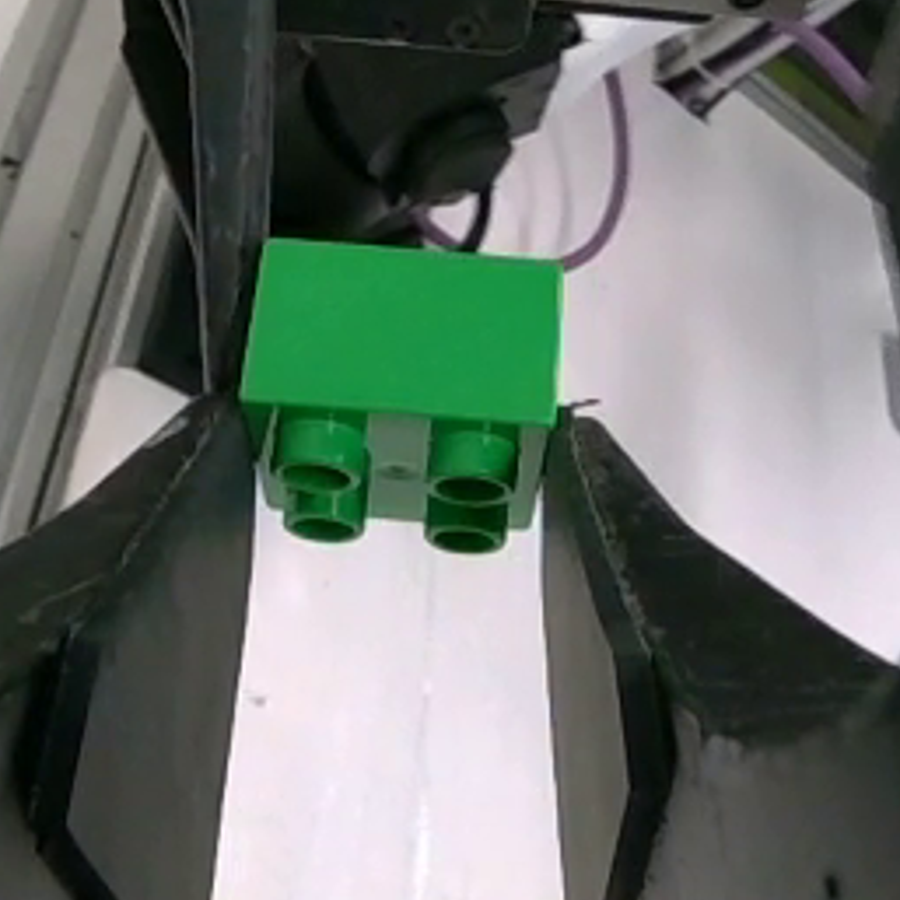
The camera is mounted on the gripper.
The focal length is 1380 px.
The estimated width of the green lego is 32 mm.
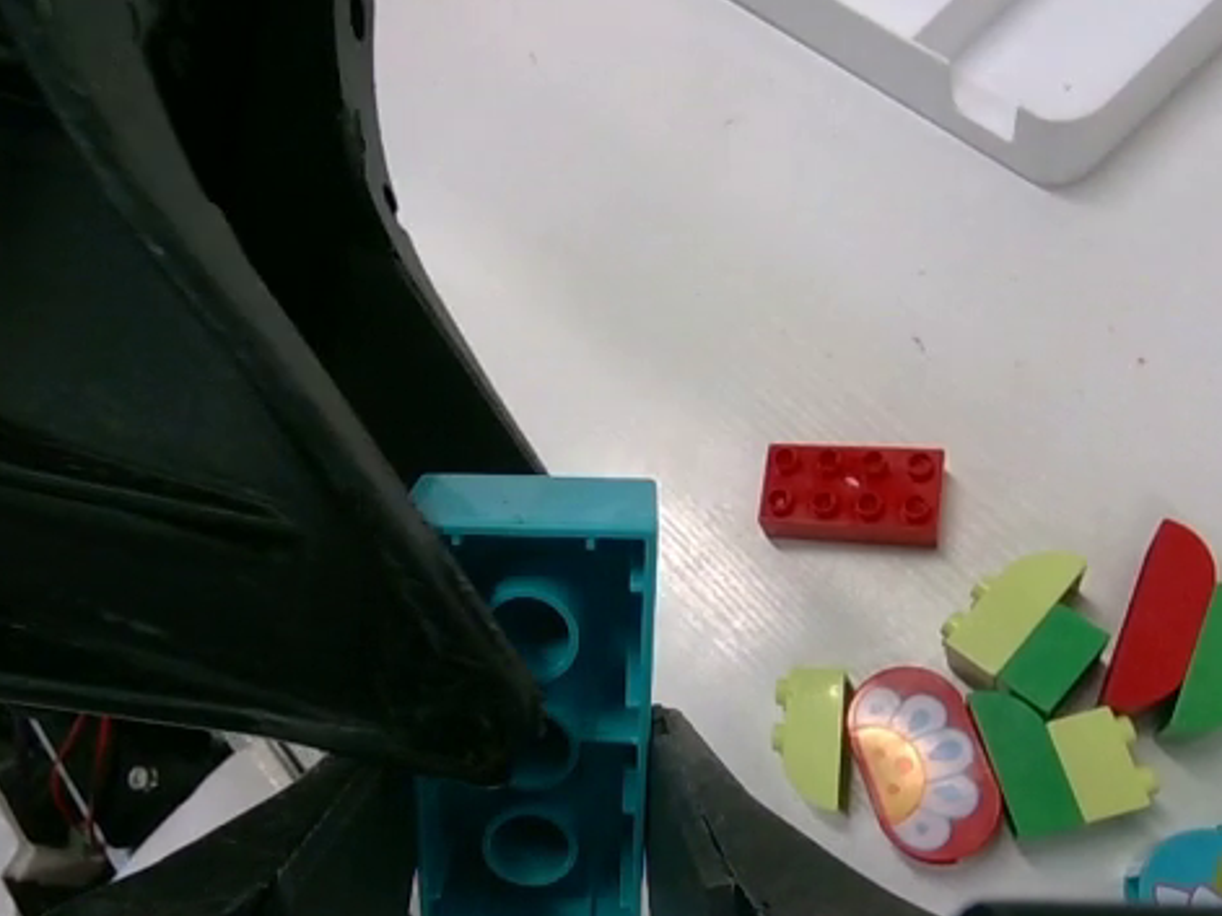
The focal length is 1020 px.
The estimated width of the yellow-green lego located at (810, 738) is 23 mm.
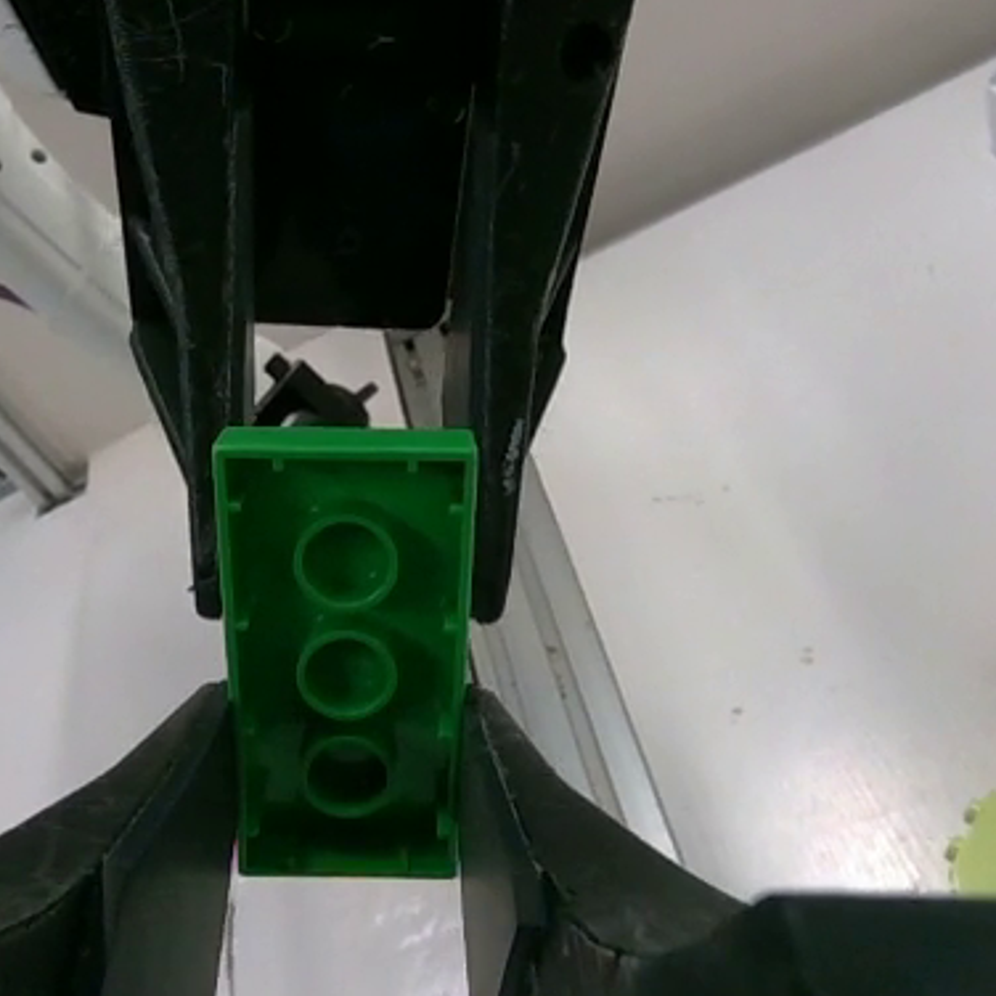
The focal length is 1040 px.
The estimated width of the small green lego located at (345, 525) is 31 mm.
